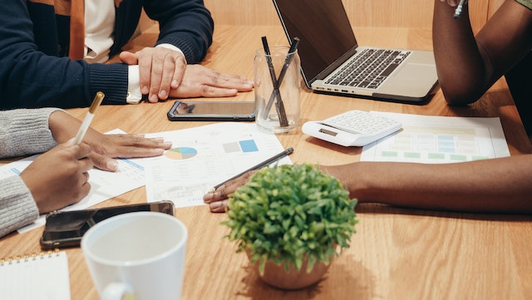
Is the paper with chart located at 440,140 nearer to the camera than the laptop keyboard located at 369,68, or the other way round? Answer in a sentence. Checking the laptop keyboard located at 369,68 against the paper with chart located at 440,140, the one with less depth is the paper with chart.
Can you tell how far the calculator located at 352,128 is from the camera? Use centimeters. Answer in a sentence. From the viewpoint of this photo, the calculator located at 352,128 is 143.8 centimeters away.
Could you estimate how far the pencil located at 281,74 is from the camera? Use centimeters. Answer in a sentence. From the lens, the pencil located at 281,74 is about 151.2 centimeters away.
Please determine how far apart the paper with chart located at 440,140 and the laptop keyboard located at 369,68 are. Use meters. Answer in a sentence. The paper with chart located at 440,140 and the laptop keyboard located at 369,68 are 0.369 meters apart.
